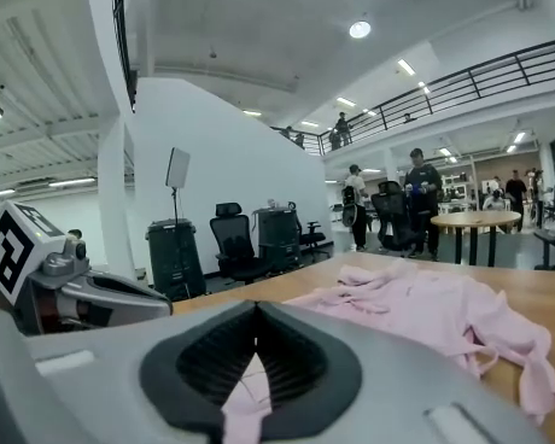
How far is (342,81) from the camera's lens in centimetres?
515.5

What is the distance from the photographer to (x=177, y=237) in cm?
185.7

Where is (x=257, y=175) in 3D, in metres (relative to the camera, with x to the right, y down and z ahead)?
(-0.360, -0.855, 3.252)

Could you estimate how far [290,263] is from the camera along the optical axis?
274.9cm

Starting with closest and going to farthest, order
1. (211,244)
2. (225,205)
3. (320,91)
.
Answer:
(225,205), (211,244), (320,91)

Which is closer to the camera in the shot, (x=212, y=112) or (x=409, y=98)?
(x=212, y=112)

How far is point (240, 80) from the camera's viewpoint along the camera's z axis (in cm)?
541.9

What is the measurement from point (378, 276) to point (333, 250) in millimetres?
3495

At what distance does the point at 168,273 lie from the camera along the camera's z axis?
1819 mm

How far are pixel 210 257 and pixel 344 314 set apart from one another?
2579 mm

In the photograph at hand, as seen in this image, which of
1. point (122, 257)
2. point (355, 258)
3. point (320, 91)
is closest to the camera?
point (355, 258)

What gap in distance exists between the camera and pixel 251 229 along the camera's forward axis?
300.9 cm

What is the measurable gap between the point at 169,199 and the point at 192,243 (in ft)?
3.078

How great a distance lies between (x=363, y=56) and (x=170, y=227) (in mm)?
6837

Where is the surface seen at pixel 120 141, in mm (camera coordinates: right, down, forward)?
(-1734, -885, 1473)

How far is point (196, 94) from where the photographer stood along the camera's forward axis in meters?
2.642

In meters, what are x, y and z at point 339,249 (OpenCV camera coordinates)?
(1.392, 0.611, 3.998)

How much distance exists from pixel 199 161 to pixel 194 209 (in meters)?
0.800

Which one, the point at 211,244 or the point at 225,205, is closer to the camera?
the point at 225,205

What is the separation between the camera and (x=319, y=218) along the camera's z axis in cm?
416.6

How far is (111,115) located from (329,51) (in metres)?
6.356

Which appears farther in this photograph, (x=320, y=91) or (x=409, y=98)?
(x=320, y=91)

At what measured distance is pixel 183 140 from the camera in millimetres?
2540
